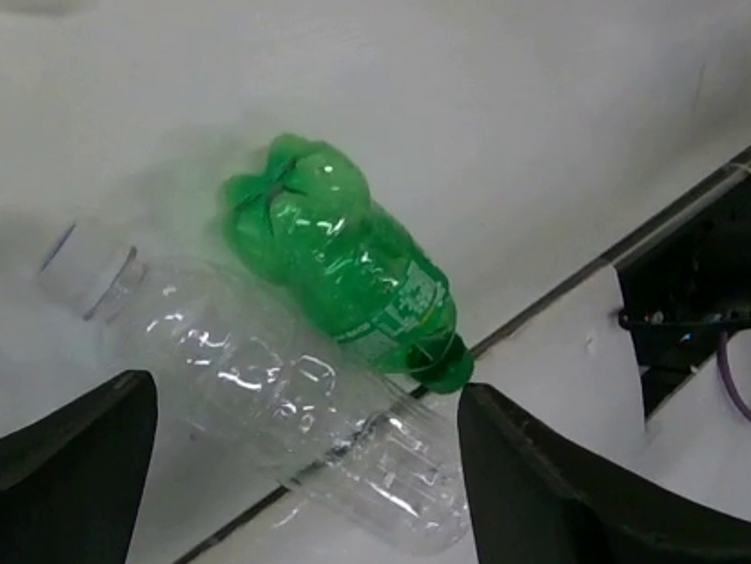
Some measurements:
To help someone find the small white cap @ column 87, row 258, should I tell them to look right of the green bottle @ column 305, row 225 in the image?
No

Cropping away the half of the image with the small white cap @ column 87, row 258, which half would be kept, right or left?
Right

